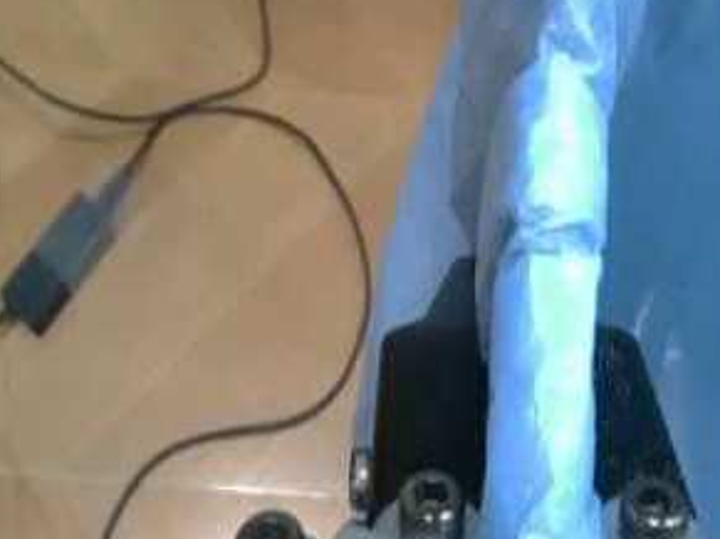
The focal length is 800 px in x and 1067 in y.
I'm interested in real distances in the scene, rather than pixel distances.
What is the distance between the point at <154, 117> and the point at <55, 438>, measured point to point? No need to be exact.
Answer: Around 323 mm.
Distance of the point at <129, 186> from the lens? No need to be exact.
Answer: Estimated at 1020 mm.
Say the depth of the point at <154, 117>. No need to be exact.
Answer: Around 1051 mm.
